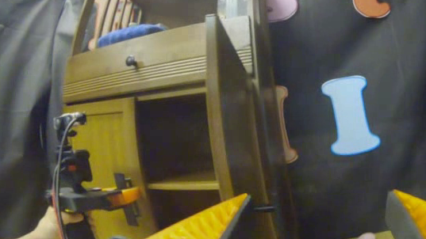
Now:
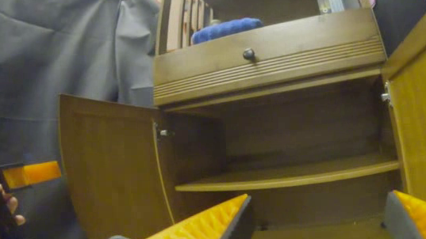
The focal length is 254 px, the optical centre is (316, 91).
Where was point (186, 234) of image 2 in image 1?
on the gripper
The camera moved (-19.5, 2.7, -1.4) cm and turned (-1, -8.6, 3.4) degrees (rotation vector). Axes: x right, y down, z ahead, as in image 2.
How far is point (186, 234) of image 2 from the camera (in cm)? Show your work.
In image 1: it moves with the camera, so can't triangulate
Depth by eye ≈ 8.9 cm
